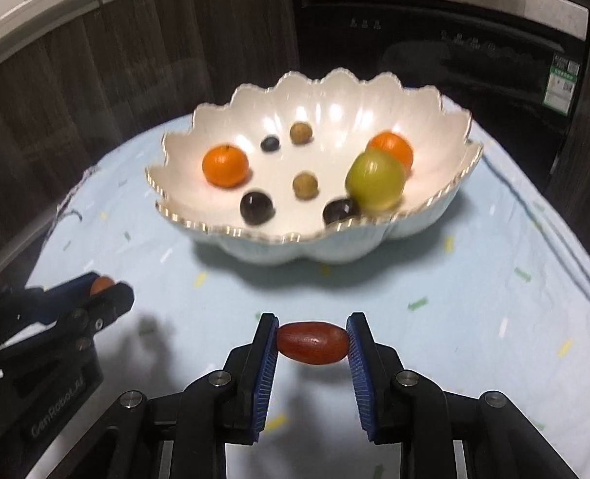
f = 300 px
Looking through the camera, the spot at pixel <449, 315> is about 17.1 cm away.
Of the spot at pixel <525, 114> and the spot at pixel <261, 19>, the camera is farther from the spot at pixel <261, 19>.
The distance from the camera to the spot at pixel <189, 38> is 48.1 cm.
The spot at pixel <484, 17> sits 28.6 cm from the camera.
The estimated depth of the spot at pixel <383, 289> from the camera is 19.5 cm.
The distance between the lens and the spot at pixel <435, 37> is 37.0 cm.
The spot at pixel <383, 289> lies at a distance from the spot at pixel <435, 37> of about 44.0 cm.
